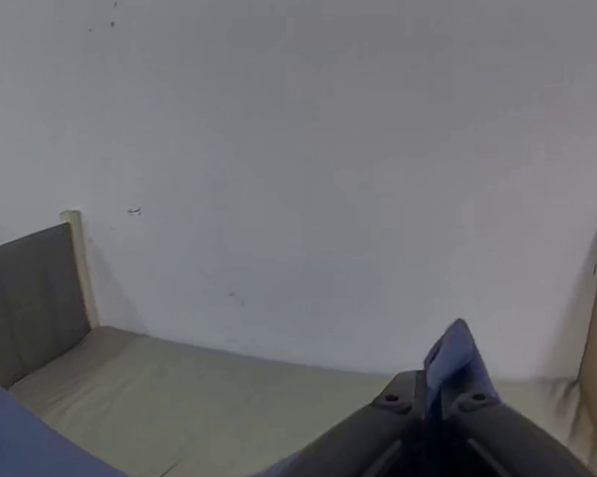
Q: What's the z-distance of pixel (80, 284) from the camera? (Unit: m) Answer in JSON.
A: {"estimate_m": 1.305}
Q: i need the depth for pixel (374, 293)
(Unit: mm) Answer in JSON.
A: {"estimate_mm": 1009}
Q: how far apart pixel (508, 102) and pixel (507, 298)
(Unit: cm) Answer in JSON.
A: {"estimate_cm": 46.6}
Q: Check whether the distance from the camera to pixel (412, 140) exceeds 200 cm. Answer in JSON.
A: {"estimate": false}
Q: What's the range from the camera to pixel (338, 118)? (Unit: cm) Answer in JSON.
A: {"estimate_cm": 92.1}
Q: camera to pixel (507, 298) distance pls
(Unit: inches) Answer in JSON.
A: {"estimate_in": 35.4}
